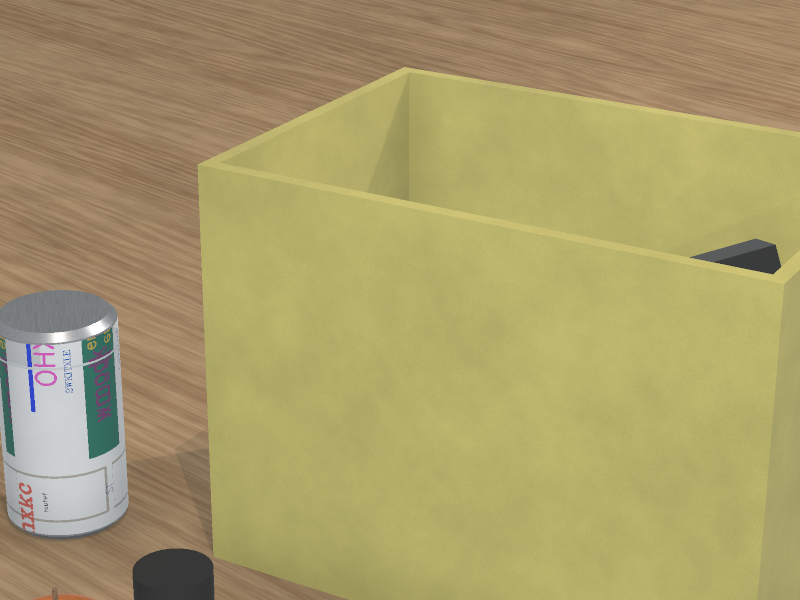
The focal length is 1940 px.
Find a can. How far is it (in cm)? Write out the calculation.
Pixel: (62, 414)
Edges: (54, 290), (68, 538)
Apparent size = √((68 - 54)² + (538 - 290)²) = 248 px
True size ≈ 13.4 cm
Distance from the camera = focal length · true size / apparent size = 1940 · 13.4 / 248 = 104.8 cm
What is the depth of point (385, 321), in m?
0.92
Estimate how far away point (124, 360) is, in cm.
126.2
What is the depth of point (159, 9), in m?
2.10
